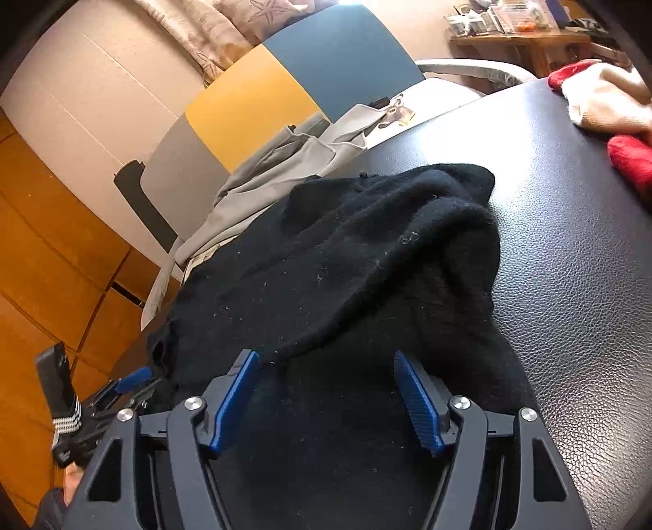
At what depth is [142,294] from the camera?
1121mm

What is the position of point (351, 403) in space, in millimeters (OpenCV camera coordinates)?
(12, 57, 112)

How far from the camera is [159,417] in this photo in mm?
66

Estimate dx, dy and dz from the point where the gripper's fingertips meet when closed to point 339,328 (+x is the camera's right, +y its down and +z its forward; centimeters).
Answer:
(0.7, -1.3, 0.8)

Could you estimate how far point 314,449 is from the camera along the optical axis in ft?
0.35

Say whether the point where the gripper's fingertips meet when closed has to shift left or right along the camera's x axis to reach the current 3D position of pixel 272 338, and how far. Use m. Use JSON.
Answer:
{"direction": "left", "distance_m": 0.038}

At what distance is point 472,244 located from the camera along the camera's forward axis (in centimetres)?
10.2

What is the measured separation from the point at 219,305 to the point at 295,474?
0.19m

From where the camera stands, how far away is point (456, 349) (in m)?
0.10

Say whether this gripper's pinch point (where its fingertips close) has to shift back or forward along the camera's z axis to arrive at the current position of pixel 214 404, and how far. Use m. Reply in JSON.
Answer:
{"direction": "back", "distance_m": 0.055}

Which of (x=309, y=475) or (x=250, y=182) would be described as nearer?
(x=309, y=475)

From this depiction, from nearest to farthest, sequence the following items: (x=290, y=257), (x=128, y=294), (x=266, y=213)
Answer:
(x=290, y=257) < (x=266, y=213) < (x=128, y=294)

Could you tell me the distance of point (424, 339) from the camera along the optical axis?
107 millimetres

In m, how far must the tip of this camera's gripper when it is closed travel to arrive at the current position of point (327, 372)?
0.01

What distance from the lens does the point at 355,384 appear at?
4.59 inches

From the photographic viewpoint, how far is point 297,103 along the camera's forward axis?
63.6cm

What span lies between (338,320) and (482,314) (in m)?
0.07

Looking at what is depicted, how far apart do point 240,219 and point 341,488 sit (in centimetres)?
67.3

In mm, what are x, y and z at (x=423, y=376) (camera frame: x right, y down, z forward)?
(38, 35, 87)

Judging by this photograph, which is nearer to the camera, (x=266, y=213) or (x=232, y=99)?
(x=266, y=213)

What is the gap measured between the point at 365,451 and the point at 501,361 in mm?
70

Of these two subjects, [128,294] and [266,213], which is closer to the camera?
[266,213]

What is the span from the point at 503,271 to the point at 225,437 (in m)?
0.15

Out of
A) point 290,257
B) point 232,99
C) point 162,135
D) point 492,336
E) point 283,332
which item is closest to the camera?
point 492,336

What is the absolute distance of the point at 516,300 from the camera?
0.332 feet

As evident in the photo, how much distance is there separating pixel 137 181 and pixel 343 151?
98.7cm

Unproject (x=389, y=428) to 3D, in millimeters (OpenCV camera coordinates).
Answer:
(28, 62, 94)
